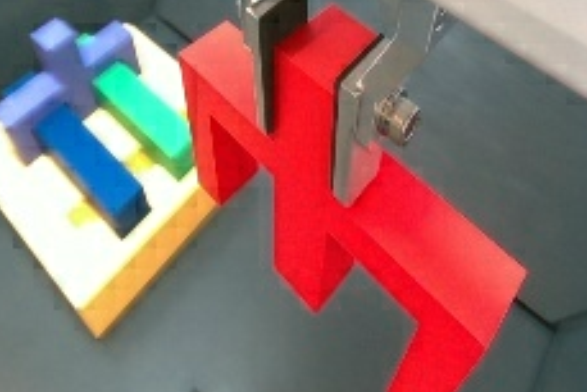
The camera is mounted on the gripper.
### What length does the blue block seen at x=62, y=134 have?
136 millimeters

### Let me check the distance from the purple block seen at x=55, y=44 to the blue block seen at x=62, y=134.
66 millimeters

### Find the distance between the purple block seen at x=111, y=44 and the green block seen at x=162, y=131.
113 millimeters

